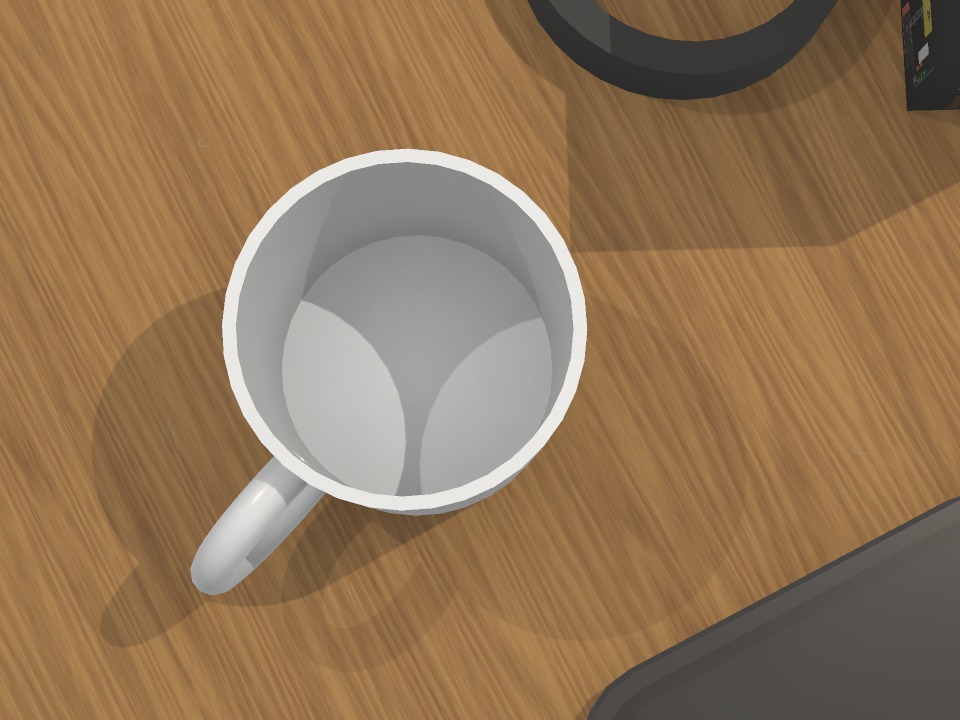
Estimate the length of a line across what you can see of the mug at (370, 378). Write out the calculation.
True size ≈ 7.5 cm
Endpoints: (225, 360), (569, 404)
Size in pixels = √((569 - 225)² + (404 - 360)²) = 347 px
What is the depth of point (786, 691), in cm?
40.4
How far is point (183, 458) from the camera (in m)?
0.413
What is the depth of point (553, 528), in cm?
41.1
